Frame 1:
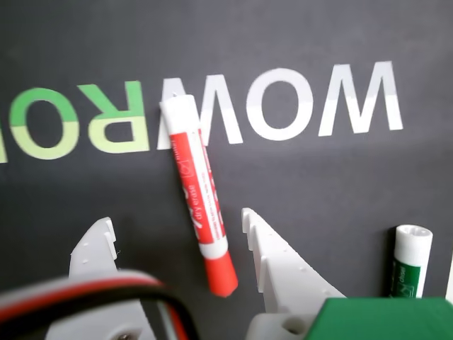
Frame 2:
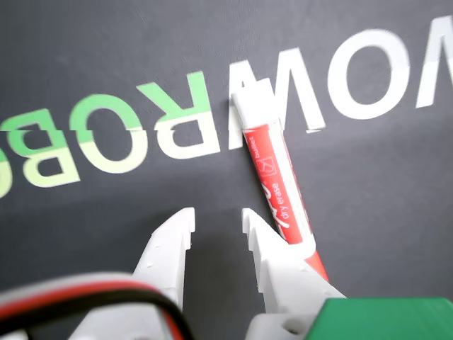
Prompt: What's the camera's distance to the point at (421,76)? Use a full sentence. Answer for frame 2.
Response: From the look of it, the point at (421,76) is 9.0cm from the camera.

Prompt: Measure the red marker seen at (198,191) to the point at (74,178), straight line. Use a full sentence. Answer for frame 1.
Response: As the crow flies, the red marker seen at (198,191) to the point at (74,178) is 8.2cm.

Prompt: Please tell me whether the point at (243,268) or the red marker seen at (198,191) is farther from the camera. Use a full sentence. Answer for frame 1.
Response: Of the point at (243,268) and the red marker seen at (198,191), the one farther from the camera is the point at (243,268).

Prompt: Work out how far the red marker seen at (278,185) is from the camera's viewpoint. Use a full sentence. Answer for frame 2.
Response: The z-distance from the camera to the red marker seen at (278,185) is 9.5cm.

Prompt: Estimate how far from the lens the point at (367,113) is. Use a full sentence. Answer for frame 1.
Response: Measured from the camera, the point at (367,113) is 11.2cm away.

